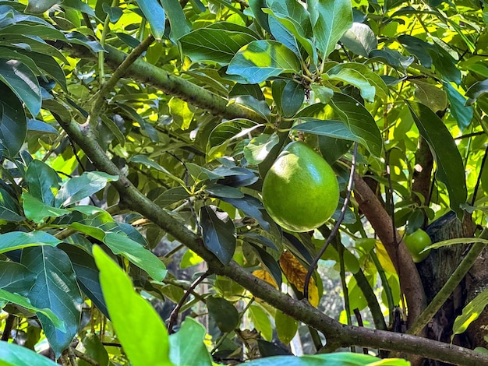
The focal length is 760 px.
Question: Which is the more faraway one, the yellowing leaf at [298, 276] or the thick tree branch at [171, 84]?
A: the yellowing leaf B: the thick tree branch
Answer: A

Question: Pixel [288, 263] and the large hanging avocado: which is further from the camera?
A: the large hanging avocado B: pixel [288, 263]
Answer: B

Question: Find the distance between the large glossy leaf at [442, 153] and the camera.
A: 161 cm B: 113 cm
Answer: B

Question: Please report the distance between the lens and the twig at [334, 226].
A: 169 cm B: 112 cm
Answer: B

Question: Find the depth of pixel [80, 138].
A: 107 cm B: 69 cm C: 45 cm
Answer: A

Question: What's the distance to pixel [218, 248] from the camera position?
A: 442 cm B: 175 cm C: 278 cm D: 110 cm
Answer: D

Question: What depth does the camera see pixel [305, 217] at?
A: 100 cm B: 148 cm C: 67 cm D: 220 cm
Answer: A

